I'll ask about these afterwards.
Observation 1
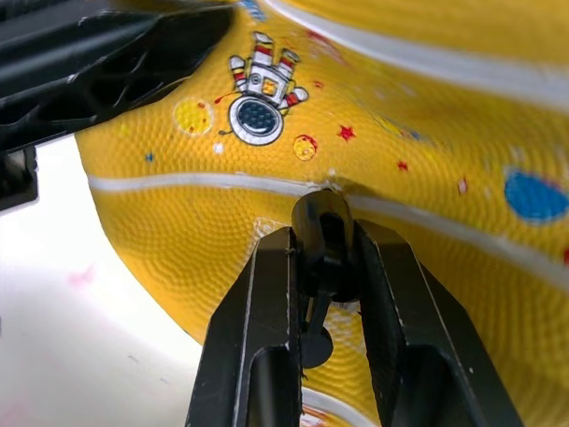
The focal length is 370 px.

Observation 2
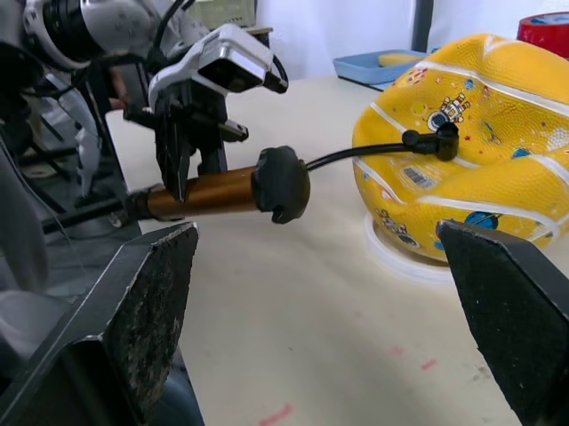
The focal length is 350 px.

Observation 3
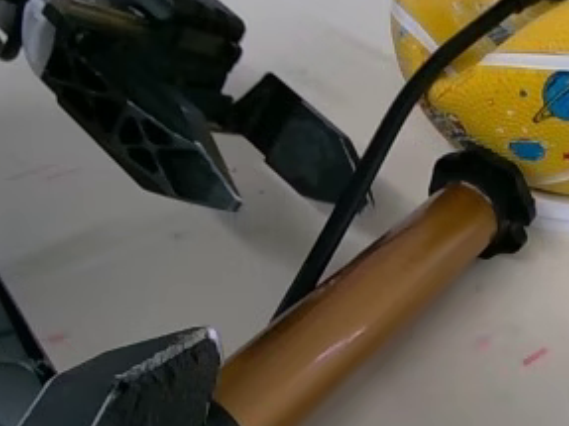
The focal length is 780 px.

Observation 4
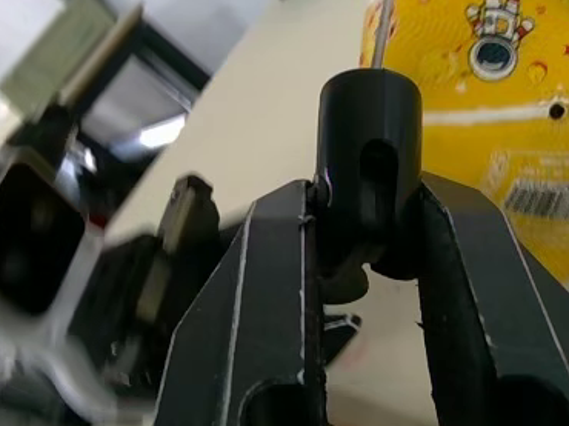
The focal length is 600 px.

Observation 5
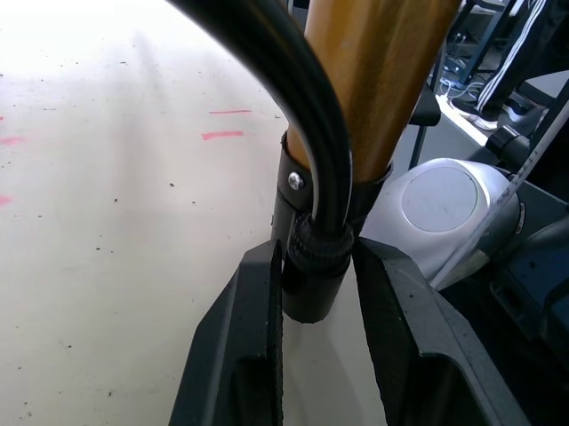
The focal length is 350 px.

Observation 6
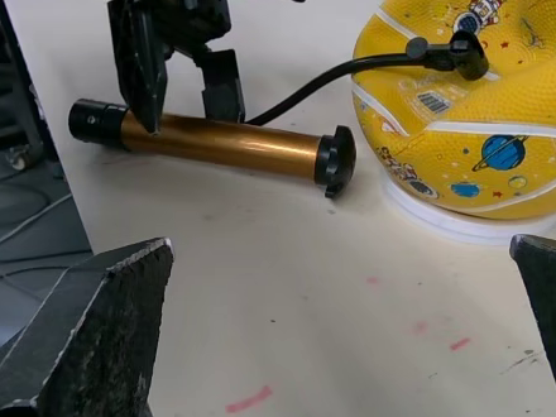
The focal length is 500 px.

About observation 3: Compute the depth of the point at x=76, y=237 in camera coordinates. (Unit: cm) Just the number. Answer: 35
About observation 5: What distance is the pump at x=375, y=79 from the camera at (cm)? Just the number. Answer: 7
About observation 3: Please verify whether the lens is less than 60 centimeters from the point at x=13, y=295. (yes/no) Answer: Yes.
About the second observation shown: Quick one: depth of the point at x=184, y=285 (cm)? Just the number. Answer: 9
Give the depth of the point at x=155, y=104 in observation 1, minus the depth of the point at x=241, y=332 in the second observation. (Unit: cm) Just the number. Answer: -13
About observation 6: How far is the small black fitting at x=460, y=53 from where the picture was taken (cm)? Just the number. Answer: 26
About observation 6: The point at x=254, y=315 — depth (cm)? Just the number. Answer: 24
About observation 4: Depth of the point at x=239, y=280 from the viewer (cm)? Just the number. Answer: 7
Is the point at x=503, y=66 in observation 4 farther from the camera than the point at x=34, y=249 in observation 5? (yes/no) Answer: Yes.
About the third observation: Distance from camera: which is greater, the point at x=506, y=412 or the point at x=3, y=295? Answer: point at x=3, y=295
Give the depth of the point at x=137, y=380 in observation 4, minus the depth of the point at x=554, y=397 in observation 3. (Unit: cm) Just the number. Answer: -4
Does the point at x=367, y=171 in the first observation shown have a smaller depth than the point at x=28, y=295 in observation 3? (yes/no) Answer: Yes.
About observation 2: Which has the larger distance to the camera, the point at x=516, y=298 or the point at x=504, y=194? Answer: point at x=504, y=194
